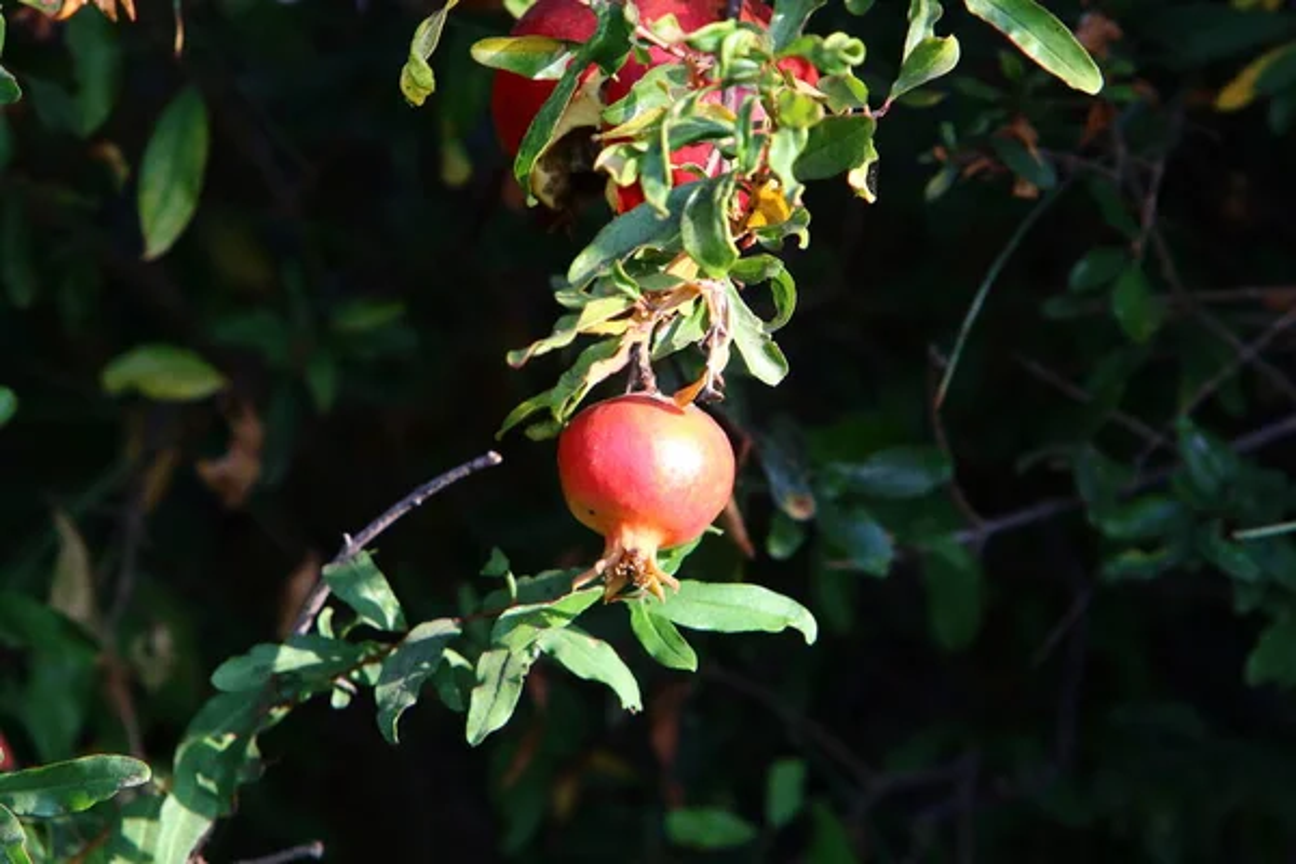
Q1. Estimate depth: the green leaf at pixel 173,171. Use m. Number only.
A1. 1.41

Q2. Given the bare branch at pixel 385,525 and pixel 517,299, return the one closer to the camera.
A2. bare branch at pixel 385,525

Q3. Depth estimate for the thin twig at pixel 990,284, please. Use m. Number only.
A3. 1.35

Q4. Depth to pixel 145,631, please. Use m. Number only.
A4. 1.53

